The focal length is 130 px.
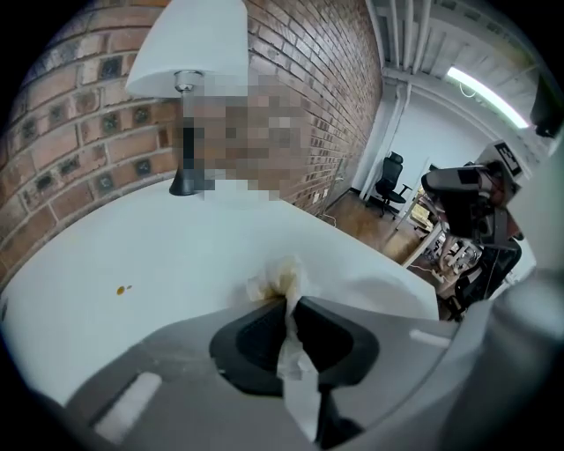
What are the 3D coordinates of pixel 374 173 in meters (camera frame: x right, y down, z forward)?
(1.779, -1.129, 2.288)

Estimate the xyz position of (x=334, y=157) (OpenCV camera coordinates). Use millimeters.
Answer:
(443, -676, 1110)

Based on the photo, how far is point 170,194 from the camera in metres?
0.22

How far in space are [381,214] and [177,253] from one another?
9.487 feet

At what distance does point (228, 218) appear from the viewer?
193 millimetres

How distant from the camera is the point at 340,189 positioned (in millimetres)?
2031

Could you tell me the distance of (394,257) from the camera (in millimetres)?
1370

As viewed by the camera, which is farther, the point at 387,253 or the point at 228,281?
the point at 387,253

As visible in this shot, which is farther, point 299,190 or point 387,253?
point 387,253

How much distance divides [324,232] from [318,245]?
0.119ft

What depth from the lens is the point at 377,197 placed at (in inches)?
96.56

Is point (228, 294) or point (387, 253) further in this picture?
point (387, 253)

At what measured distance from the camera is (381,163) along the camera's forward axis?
2125 mm

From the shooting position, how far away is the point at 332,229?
0.719 ft

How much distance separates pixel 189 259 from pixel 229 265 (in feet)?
0.16

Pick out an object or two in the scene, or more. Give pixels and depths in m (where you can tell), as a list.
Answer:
- office chair (389, 180): 2.110 m
- crumpled white tissue (281, 278): 0.107 m
- white shade (187, 53)
- white table (159, 255)
- brick wall (79, 132)

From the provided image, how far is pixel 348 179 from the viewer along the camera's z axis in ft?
7.13

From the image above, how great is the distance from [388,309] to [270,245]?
16.2cm
